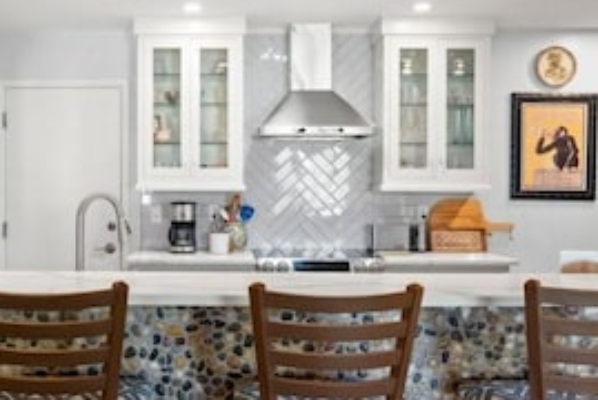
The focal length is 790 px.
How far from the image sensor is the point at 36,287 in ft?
7.29

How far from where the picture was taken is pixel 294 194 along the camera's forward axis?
540 centimetres

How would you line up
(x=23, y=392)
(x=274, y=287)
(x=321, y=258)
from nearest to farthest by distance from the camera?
(x=23, y=392)
(x=274, y=287)
(x=321, y=258)

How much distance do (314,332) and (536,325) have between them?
0.52m

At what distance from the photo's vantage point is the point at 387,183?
5.18m

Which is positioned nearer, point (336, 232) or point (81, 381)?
point (81, 381)

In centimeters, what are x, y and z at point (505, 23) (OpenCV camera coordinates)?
(135, -116, 534)

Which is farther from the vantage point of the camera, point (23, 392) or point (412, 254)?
point (412, 254)

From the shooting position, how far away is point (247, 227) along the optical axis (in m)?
5.34

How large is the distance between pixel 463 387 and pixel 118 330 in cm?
103

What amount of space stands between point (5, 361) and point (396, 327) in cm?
89

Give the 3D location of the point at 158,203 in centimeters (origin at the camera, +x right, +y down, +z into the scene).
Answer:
(-97, 3, 534)

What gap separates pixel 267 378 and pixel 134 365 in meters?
0.61

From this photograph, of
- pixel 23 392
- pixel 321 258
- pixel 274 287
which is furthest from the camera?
pixel 321 258

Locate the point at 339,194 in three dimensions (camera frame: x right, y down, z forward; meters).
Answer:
(0.26, -0.03, 5.41)

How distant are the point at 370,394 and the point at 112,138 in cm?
391

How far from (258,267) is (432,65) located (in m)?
1.73

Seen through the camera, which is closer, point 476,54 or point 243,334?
point 243,334

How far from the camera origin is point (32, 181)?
5.33 m

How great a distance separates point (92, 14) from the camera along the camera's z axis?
4.89 meters

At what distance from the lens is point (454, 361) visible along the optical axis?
7.57 ft

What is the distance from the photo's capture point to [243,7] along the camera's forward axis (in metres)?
4.81

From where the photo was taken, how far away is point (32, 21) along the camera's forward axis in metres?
5.04
